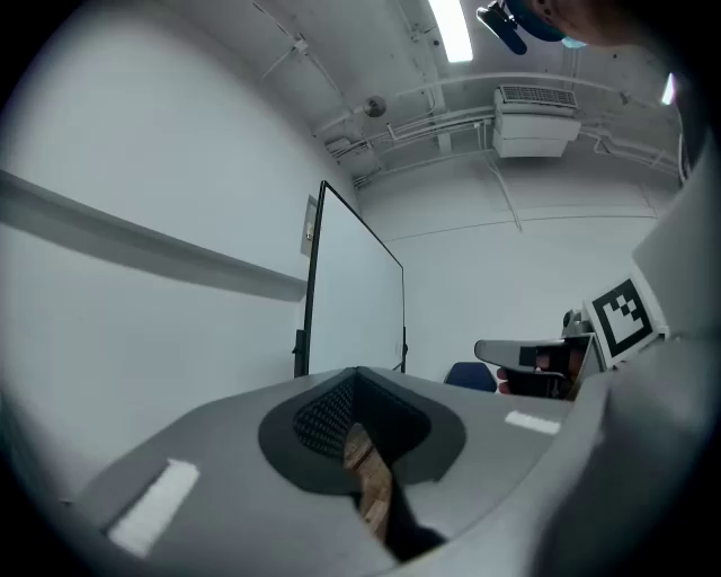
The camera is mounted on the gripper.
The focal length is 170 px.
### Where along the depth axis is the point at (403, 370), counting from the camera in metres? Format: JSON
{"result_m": 1.51}

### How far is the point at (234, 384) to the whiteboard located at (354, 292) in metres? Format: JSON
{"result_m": 0.91}

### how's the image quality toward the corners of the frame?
The corners fade to black from the fisheye lens vignetting.

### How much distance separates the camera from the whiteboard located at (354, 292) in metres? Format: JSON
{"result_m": 0.77}

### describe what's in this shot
A fisheye wrist view looks up past grey gripper parts at a white-walled room with a framed whiteboard, exposed ceiling pipes and a square black-and-white marker on the right.

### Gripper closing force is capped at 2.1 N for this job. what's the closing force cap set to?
2.1 N

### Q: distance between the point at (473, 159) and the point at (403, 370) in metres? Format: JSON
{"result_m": 2.75}

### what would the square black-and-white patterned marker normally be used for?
It's a fiducial tag that lets a camera track position and orientation.

